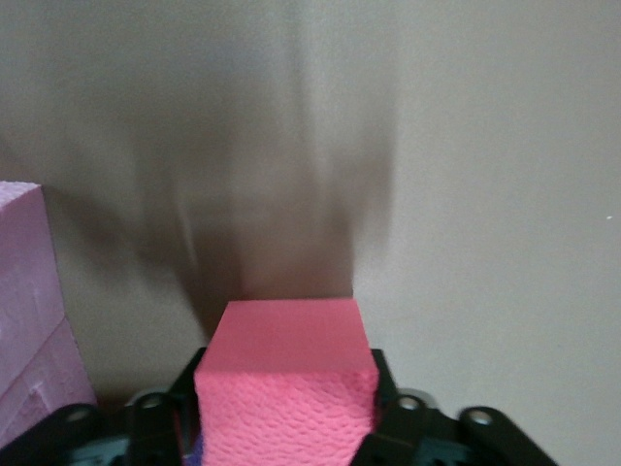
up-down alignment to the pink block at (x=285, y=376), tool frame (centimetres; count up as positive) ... 2.2
